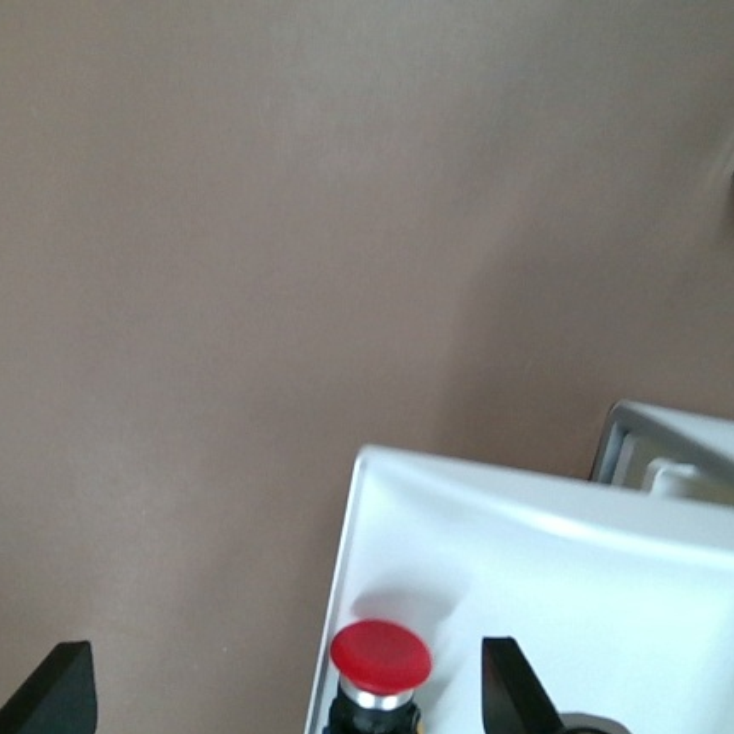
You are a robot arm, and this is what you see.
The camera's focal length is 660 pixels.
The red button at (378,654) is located 8.9 centimetres from the end effector's fingertips.
